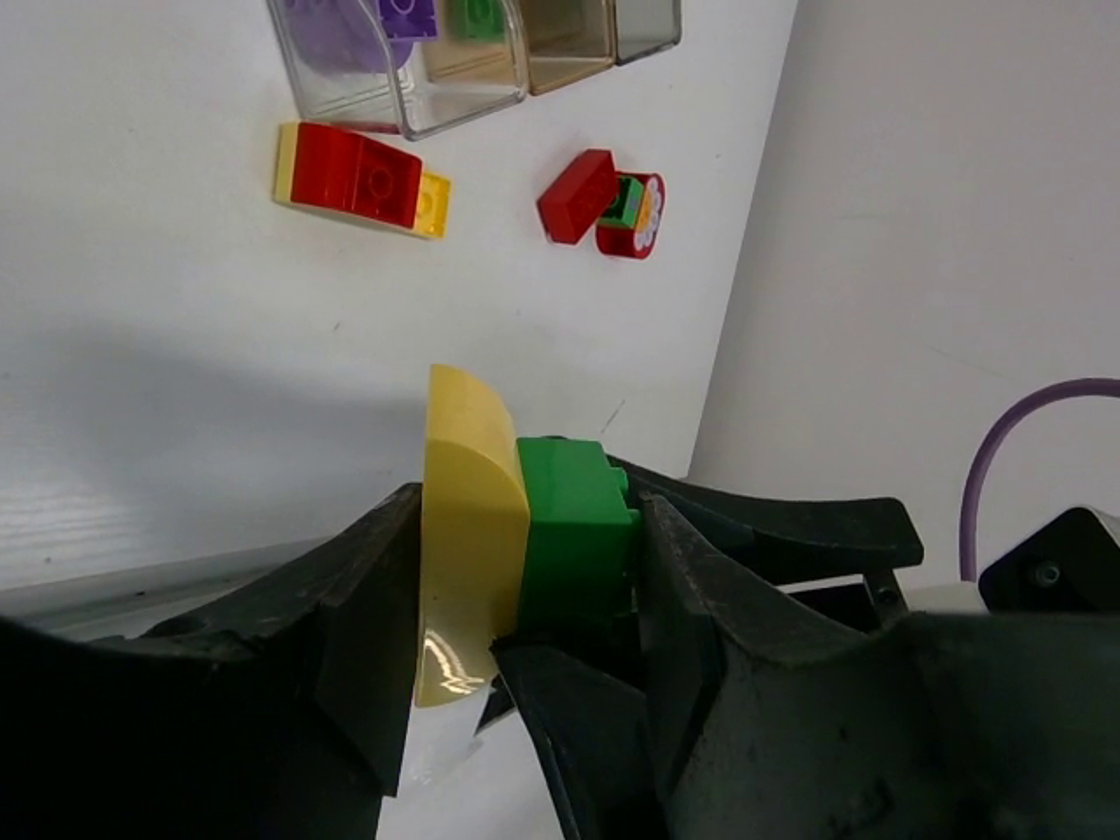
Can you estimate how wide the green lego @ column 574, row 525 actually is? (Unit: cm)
2

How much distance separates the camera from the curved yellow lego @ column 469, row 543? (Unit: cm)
12

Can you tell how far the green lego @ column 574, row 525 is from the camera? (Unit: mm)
123

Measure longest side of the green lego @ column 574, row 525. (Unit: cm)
4

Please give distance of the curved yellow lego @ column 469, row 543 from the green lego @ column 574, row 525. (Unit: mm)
19

